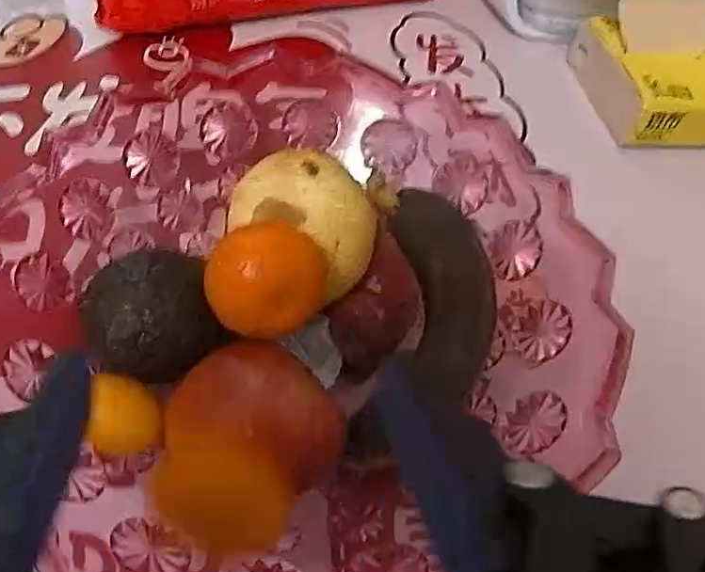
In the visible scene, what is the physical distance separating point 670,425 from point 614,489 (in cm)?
5.5

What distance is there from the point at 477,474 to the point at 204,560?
5.50 inches

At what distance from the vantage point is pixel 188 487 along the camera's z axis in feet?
0.560

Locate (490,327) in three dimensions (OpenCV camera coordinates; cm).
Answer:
(6.0, 1.9, 24.5)

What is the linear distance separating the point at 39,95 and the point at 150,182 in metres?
0.155

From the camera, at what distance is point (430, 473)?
8.7 cm

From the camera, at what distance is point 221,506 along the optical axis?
0.556ft

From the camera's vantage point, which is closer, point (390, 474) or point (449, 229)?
point (390, 474)

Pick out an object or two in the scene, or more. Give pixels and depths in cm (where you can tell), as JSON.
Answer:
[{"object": "red apple", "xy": [254, 404], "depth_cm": 19.5}, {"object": "pink glass fruit bowl", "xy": [563, 314]}, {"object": "dark banana", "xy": [445, 296], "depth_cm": 25.0}, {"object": "avocado", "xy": [145, 314], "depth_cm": 20.7}, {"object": "blurred orange", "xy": [221, 492], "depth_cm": 17.2}, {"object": "pale pear", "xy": [315, 207], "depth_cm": 23.9}]

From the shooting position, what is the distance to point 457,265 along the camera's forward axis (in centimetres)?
25.4

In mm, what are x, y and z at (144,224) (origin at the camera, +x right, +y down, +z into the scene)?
(-102, -29, 268)

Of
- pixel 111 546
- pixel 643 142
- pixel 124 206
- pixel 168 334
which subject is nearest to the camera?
pixel 111 546

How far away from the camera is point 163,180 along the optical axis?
10.71 inches

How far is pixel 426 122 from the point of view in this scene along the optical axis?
28.7 centimetres

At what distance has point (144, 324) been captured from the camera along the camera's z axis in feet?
0.678

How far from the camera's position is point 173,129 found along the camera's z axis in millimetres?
271

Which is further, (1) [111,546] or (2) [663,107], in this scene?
(2) [663,107]

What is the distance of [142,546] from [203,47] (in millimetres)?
336
